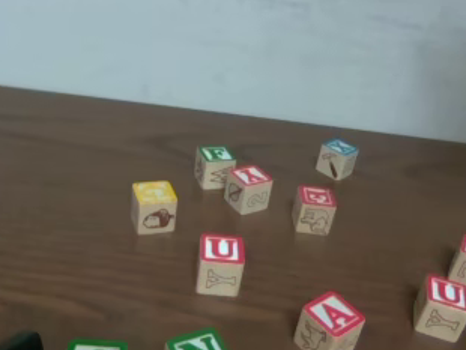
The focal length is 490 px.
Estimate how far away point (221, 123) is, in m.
0.59
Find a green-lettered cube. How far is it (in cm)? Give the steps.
Location: (215, 162)
Edges: (214, 146), (214, 188)
Size in pixels = 188 - 146 = 42 px
Actual size ≈ 4.0 cm
Distance = focal length × actual size / size in pixels = 490 × 4.0 / 42 = 46.7 cm
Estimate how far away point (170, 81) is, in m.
0.60
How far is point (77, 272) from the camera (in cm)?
34.0
